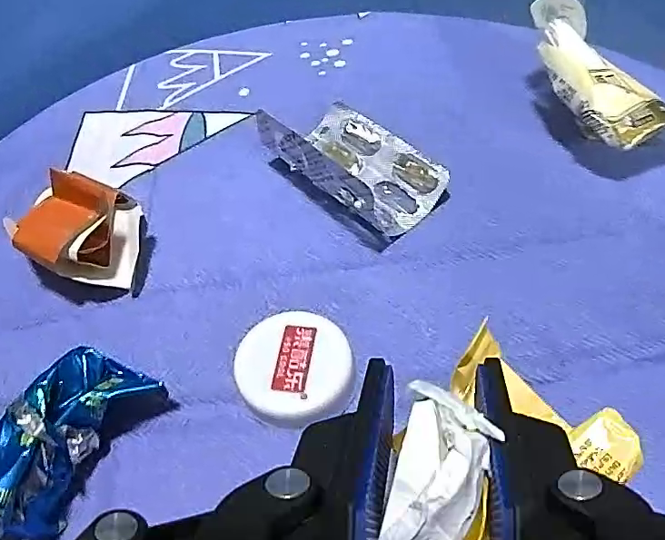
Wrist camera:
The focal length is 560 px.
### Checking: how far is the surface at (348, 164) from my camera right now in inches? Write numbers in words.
Nine inches

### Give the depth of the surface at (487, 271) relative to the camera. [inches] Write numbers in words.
Eight inches

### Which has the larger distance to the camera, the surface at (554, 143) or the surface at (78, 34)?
The surface at (78, 34)

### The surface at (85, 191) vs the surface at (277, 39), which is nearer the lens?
The surface at (85, 191)

